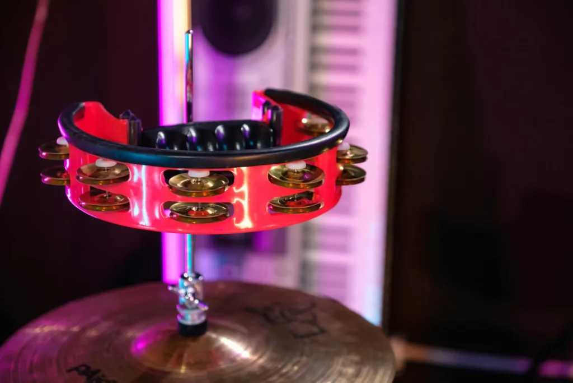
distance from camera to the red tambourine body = 77.8 cm
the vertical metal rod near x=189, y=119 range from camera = 91.2 cm
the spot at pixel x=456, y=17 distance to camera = 110.4 cm
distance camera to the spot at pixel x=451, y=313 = 122.6 cm
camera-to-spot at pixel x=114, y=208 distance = 79.4 cm
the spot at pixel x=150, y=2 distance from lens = 114.3 cm
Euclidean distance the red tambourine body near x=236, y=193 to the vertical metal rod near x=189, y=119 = 15.8 cm
